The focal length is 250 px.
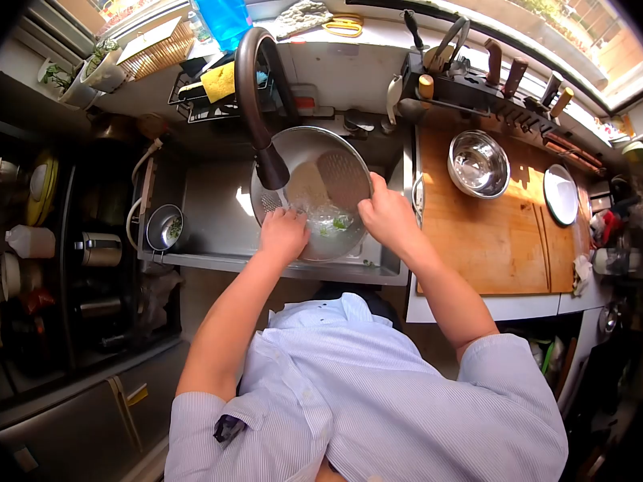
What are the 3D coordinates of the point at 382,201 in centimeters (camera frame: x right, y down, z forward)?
(8.9, -5.7, 35.2)

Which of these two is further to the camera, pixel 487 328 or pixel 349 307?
pixel 349 307

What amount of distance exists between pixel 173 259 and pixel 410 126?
0.751m

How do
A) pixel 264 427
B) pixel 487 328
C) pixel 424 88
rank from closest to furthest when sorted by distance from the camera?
1. pixel 264 427
2. pixel 487 328
3. pixel 424 88

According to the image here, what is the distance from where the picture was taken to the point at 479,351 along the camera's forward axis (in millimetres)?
261

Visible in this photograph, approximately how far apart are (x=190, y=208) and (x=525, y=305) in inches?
46.64

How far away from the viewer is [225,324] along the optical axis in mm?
293

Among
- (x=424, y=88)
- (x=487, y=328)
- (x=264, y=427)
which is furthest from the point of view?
(x=424, y=88)

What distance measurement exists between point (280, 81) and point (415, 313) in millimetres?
602

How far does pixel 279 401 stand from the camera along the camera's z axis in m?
0.245

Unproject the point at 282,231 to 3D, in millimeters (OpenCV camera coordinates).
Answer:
(-71, -18, 450)

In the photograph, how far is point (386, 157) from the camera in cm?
68.0

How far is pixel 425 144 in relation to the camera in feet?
1.813

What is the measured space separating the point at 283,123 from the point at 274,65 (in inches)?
8.21

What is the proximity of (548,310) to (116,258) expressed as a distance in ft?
5.765

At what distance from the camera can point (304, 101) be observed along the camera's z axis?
0.546 metres

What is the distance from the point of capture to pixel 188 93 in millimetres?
379

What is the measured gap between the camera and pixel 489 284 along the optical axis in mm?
540

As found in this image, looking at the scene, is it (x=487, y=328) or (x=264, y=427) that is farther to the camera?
(x=487, y=328)

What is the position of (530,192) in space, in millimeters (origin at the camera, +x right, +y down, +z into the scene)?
(625, -150, 532)

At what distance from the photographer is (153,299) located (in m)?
1.139

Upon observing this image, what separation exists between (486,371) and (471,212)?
17.06 inches
